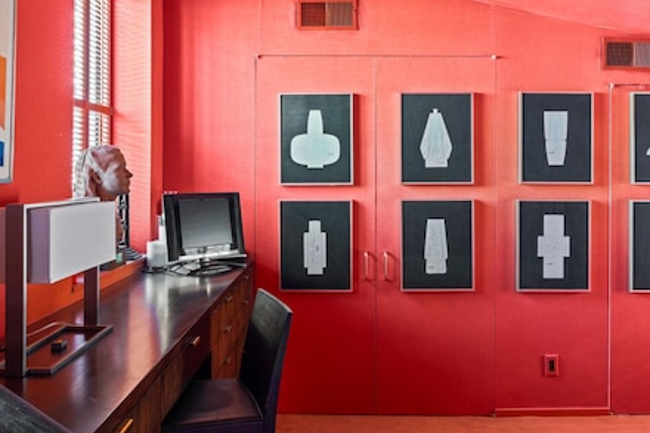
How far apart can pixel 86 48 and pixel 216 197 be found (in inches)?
42.4

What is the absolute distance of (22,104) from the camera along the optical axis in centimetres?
208

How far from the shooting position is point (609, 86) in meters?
3.68

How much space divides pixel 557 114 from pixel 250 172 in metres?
2.01

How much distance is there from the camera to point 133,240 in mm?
3578

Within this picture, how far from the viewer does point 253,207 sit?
3.79m

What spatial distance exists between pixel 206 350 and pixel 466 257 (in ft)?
6.17

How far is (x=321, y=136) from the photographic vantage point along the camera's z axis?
3.71 m

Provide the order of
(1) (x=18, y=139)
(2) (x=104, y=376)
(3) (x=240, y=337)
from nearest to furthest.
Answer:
(2) (x=104, y=376)
(1) (x=18, y=139)
(3) (x=240, y=337)

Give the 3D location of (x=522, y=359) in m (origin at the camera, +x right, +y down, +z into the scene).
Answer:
(1.28, 0.92, 3.78)

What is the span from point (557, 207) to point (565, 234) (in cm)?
18

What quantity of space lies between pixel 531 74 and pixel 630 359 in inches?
77.0

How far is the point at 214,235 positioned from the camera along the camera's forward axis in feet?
11.4

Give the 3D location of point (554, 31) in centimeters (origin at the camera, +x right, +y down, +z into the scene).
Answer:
(149, -120, 368)

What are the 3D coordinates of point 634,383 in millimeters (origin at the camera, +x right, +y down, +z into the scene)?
(2002, 1077, 3757)

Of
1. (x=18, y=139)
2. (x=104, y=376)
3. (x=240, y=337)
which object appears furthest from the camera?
(x=240, y=337)

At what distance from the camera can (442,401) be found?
149 inches

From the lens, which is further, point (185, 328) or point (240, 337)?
point (240, 337)

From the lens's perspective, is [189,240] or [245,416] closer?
[245,416]

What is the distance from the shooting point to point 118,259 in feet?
9.82

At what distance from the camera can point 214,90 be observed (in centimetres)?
377

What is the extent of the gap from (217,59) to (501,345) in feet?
8.54
